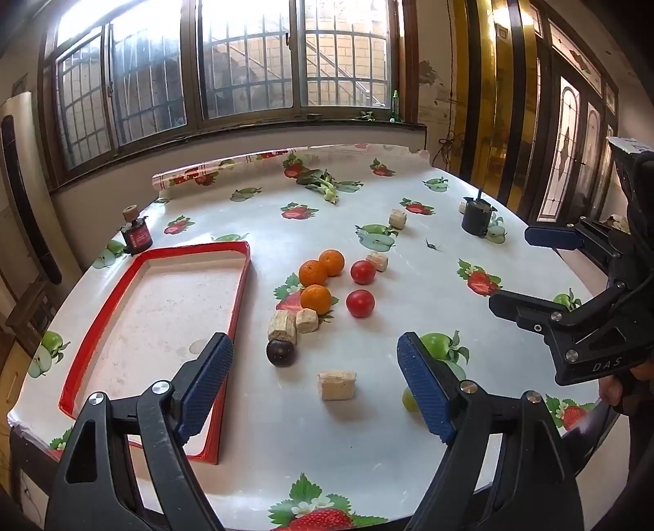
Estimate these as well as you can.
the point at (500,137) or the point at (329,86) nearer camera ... the point at (500,137)
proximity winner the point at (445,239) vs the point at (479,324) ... the point at (479,324)
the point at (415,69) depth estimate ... 103.8 centimetres
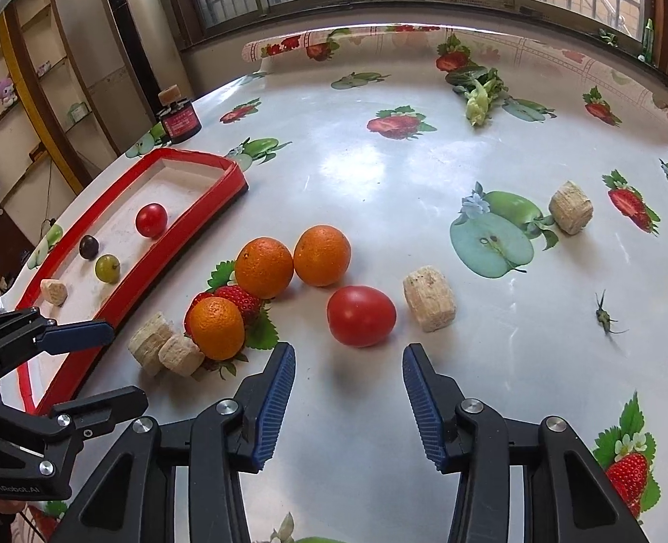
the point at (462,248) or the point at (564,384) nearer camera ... the point at (564,384)
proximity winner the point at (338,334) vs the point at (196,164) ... the point at (338,334)
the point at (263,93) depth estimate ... 45.1 centimetres
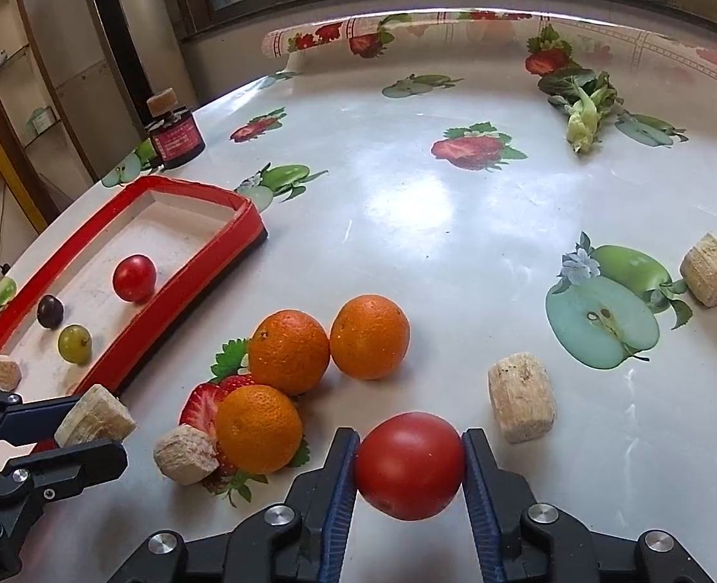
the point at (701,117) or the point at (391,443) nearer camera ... the point at (391,443)
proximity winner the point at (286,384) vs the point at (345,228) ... the point at (286,384)
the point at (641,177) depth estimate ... 23.5 centimetres
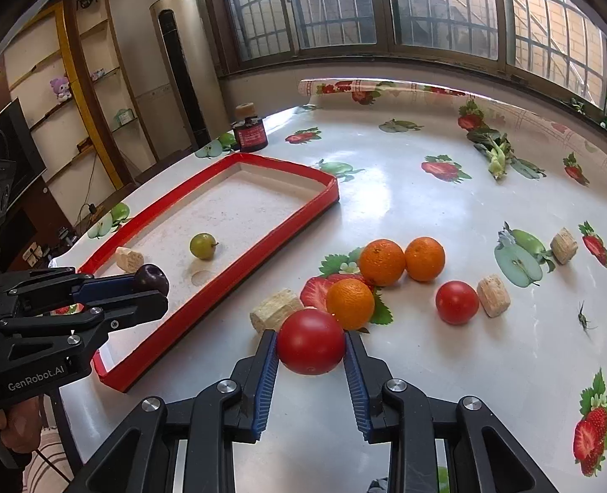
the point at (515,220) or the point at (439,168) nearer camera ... the point at (515,220)
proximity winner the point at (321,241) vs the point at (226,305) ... the point at (226,305)
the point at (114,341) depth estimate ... 19.3 centimetres
